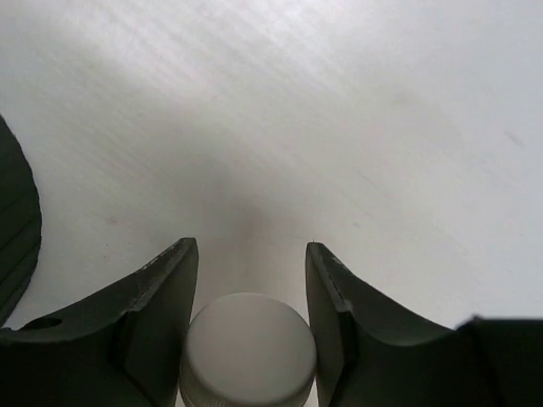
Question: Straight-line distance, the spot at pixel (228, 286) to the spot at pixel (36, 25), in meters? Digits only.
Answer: 0.165

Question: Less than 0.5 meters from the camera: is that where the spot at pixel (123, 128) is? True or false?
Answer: True.

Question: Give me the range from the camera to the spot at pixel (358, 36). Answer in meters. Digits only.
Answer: 0.208

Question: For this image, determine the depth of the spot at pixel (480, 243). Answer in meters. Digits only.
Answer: 0.247

